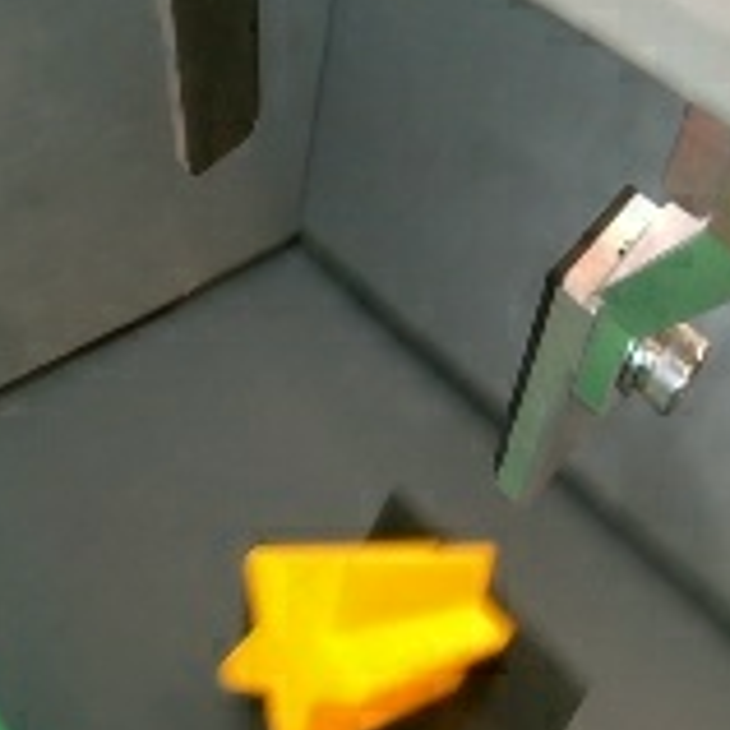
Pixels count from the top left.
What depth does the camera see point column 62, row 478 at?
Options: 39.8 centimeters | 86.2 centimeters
39.8 centimeters

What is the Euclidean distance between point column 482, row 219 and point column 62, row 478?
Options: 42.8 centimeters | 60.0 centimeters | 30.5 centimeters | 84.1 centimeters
30.5 centimeters

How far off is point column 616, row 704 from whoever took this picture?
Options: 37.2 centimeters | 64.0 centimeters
37.2 centimeters

